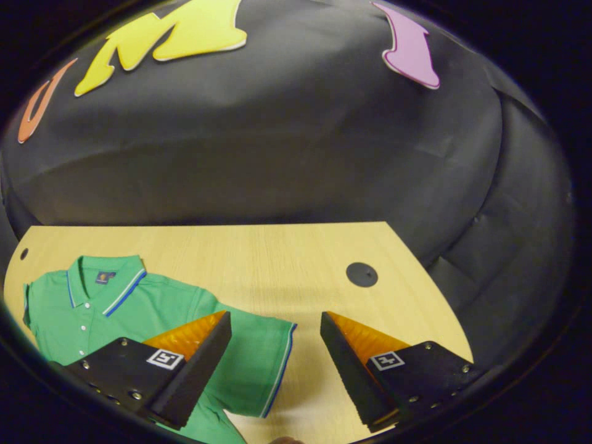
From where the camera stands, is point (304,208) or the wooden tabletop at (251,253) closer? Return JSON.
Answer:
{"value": "wooden tabletop at (251,253)"}
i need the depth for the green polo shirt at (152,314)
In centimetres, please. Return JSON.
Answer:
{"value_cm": 16.9}
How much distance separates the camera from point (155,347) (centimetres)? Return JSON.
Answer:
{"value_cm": 6.0}
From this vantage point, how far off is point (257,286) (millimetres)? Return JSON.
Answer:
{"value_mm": 249}
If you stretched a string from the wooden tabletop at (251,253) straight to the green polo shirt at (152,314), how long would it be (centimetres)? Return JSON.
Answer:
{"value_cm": 18.1}
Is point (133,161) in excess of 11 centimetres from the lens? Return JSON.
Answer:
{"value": true}
